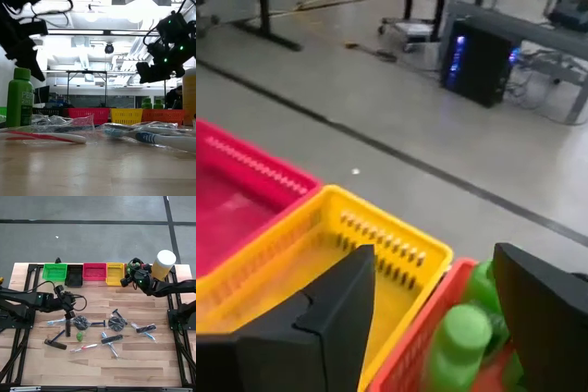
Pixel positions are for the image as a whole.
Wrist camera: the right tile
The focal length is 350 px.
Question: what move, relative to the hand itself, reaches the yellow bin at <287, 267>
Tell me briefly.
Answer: Estimate: 9.9 cm left, 8.5 cm down and 12.8 cm forward.

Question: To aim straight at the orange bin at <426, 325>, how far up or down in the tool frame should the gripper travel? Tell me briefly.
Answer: I'd say 8.8 cm down.

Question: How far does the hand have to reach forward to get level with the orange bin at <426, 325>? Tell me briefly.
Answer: 7.1 cm in the pointing direction.

